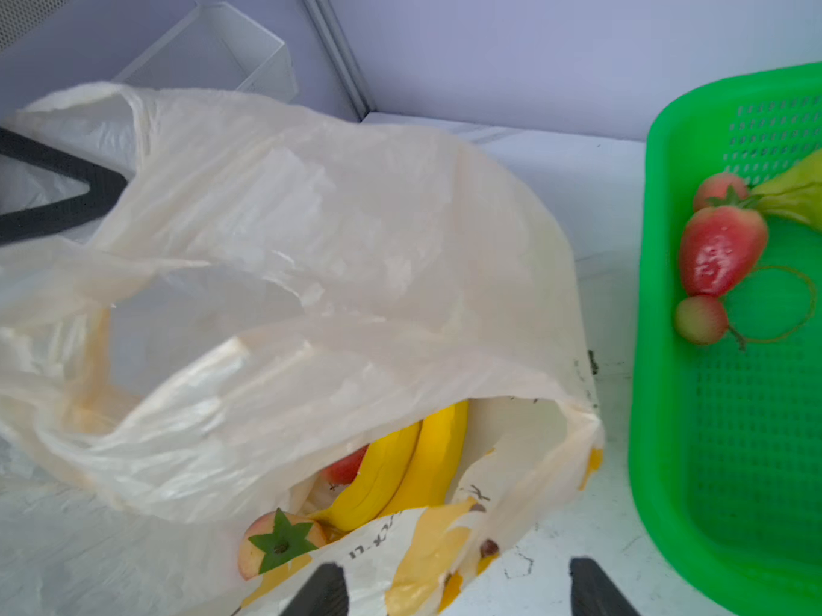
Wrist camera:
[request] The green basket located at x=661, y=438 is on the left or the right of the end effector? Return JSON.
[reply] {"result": "right"}
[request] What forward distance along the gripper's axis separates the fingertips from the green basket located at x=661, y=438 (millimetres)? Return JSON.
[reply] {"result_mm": 123}
